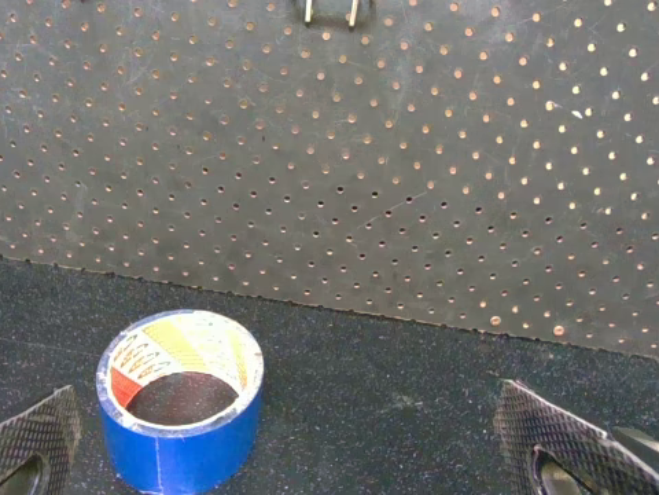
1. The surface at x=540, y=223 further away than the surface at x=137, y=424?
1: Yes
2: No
1
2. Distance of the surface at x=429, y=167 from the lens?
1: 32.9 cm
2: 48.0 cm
1
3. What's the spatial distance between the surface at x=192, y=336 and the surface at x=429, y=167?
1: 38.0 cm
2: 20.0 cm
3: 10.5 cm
2
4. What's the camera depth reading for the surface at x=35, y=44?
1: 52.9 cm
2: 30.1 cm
2
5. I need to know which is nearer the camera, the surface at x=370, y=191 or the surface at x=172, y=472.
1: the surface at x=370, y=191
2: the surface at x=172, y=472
2
